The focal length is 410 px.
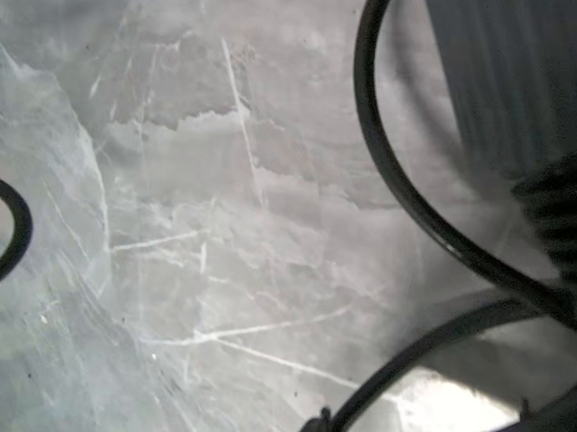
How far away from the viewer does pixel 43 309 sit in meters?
0.269

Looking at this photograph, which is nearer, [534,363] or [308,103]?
[534,363]

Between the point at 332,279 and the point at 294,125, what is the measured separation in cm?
4.2

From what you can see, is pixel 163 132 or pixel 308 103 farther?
pixel 163 132

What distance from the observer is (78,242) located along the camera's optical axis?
8.92 inches

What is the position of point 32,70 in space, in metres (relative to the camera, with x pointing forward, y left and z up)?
(0.231, 0.111, 0.063)

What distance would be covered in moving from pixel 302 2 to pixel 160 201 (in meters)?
0.092

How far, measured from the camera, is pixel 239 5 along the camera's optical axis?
12.8 cm

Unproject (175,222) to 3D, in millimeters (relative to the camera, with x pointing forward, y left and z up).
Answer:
(169, 38, -2)

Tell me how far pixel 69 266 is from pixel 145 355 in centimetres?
6.4

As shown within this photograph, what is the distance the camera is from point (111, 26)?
0.177 metres

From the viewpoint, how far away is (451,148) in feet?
0.287

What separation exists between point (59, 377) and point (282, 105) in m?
0.218

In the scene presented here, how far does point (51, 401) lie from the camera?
0.928 ft

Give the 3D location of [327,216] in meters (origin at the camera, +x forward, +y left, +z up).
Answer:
(0.117, -0.012, 0.000)

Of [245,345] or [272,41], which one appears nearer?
[272,41]

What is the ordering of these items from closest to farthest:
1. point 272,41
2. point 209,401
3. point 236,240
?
point 272,41, point 236,240, point 209,401

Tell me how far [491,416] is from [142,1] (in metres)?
0.165

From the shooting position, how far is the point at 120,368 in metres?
0.219

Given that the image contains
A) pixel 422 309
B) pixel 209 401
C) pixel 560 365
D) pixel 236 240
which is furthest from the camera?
pixel 209 401

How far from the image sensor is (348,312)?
11.7cm

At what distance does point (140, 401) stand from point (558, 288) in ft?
0.620

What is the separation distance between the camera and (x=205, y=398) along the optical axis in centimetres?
17.5
